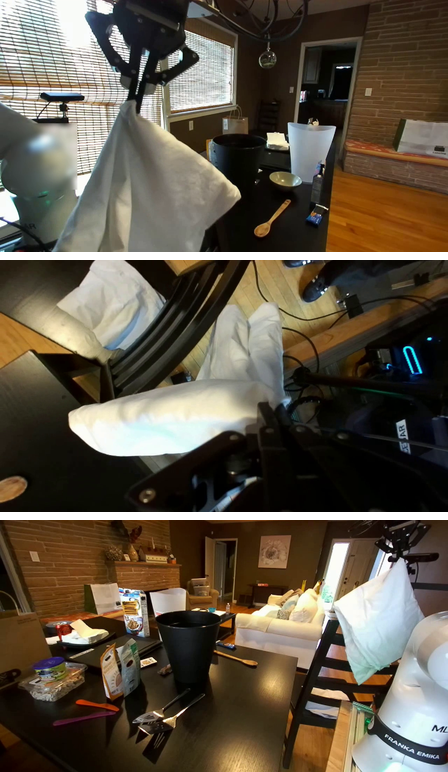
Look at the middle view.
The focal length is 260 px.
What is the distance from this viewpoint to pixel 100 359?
85.1 centimetres

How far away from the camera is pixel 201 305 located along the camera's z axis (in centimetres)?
54.7

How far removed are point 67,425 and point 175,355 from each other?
0.36m

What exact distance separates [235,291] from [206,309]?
1093 mm

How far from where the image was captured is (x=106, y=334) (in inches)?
31.22

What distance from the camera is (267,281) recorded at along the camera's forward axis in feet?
4.91

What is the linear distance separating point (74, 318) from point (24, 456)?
44.0 centimetres

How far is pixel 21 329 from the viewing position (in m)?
1.16

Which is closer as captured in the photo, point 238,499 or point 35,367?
point 238,499

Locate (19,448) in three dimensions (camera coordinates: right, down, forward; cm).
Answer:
(-45.8, 13.5, 57.1)

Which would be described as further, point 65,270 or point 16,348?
point 16,348

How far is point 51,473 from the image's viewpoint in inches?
23.44

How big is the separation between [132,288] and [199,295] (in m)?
0.37

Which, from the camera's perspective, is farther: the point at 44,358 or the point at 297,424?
the point at 44,358

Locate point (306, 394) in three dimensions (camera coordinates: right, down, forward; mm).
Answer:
(224, 18, 708)

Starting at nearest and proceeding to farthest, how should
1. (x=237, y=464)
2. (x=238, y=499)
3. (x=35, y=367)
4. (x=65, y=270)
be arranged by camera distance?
(x=238, y=499) → (x=237, y=464) → (x=35, y=367) → (x=65, y=270)

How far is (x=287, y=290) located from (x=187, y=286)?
104.6 centimetres

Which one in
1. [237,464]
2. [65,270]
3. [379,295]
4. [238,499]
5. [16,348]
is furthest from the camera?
[379,295]

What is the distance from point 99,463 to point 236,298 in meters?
1.14

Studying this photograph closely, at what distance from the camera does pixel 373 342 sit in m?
0.78

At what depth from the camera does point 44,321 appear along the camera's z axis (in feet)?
2.59

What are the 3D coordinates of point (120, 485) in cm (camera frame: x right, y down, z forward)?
(-26.5, 24.2, 64.1)

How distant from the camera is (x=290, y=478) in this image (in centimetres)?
8.7
